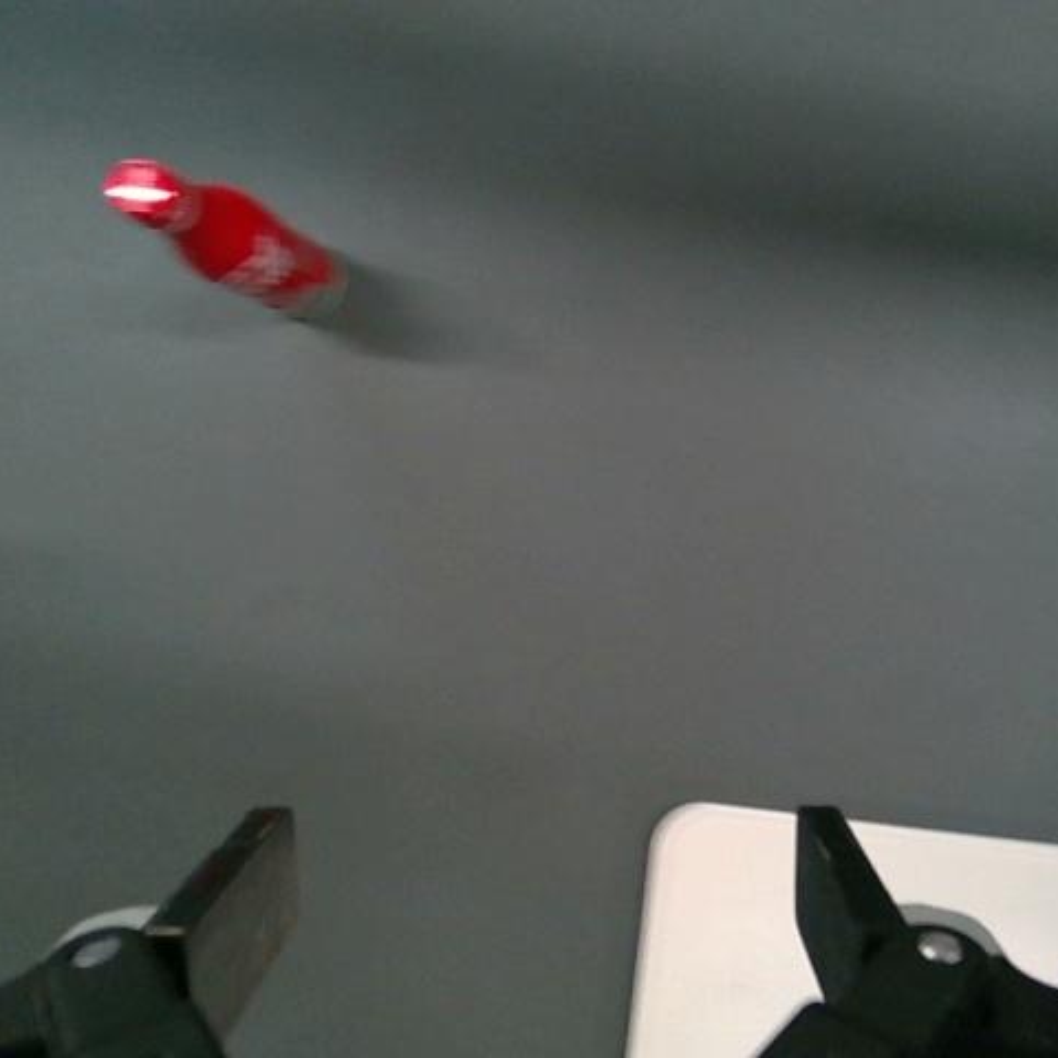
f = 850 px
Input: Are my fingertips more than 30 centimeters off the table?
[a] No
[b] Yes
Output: [b]
